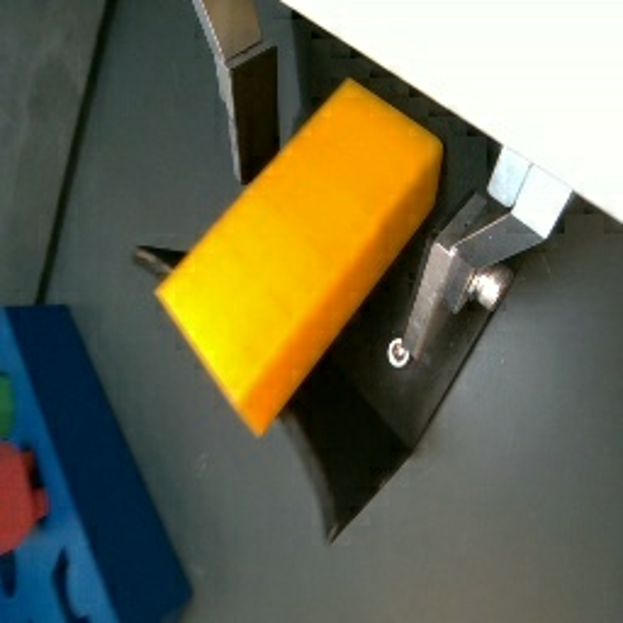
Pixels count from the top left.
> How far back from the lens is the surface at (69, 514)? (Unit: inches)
9.9 inches
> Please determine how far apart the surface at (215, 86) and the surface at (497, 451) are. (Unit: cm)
22.1 centimetres
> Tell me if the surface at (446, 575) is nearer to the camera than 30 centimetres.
yes
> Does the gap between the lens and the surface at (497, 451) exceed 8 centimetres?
yes
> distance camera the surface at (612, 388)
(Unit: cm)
13.6 centimetres
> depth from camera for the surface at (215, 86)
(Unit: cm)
24.2 centimetres
